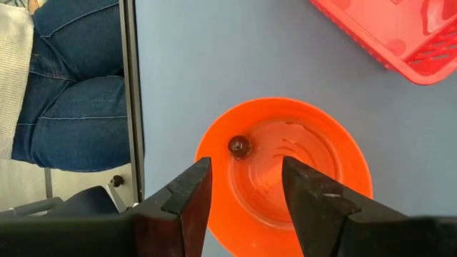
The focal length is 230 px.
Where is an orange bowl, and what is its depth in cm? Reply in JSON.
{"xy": [313, 143], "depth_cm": 17.9}
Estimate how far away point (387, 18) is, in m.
0.157
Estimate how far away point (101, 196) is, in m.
0.813
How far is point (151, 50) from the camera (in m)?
0.241
